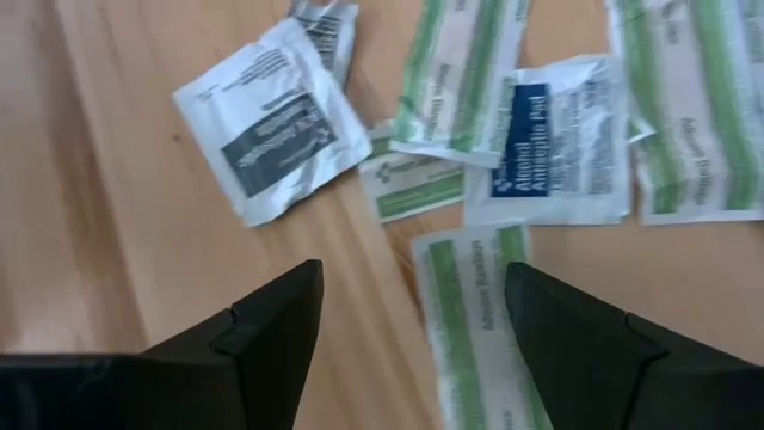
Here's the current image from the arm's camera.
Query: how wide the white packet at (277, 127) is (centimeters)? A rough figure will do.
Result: Looks like 5 cm.
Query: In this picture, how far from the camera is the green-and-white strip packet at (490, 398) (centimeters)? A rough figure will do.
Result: Looks like 12 cm.
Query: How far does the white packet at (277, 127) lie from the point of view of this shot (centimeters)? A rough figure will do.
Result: 13 cm or so.
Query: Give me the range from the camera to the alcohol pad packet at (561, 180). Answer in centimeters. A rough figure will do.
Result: Somewhere near 12 cm.
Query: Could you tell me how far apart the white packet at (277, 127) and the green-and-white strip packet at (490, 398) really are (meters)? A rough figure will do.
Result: My estimate is 0.11 m.
